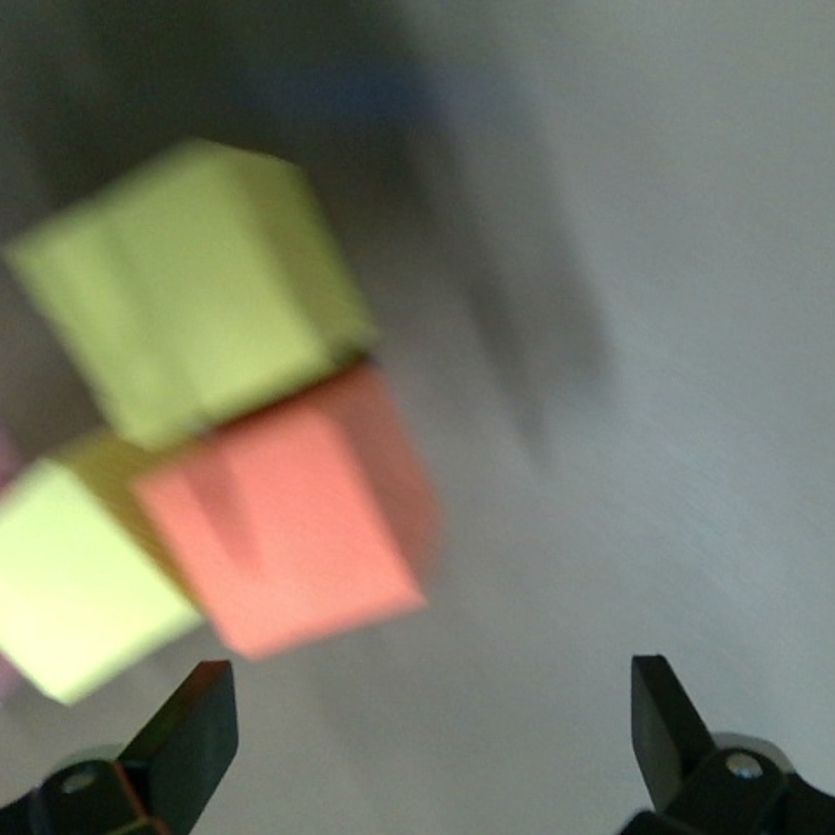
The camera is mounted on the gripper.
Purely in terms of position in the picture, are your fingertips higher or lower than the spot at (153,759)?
higher
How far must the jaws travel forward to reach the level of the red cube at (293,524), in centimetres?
1.3
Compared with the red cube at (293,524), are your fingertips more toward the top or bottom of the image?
bottom
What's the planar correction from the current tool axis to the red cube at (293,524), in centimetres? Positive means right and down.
-3.7, -3.2
